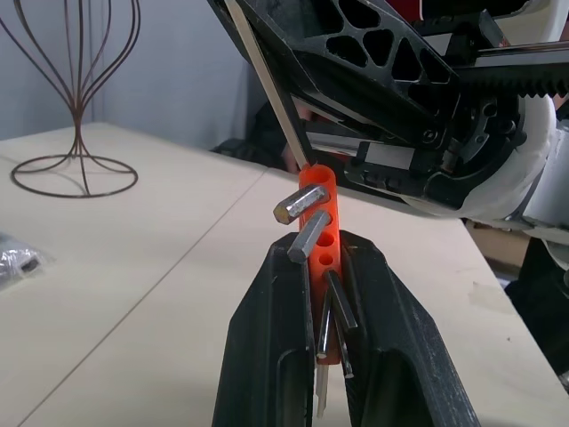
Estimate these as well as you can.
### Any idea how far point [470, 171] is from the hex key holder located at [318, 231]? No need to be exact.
~6 cm

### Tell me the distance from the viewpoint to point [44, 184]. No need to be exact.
~45 cm

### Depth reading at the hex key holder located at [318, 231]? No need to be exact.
~8 cm

